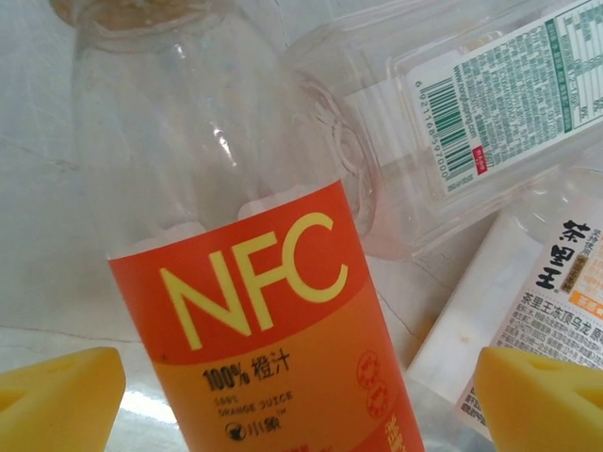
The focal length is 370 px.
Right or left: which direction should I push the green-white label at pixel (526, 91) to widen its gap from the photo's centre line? Right
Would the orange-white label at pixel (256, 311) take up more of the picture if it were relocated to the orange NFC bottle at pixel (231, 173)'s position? No
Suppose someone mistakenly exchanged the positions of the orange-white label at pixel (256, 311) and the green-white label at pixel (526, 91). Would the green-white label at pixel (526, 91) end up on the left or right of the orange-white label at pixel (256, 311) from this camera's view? Left
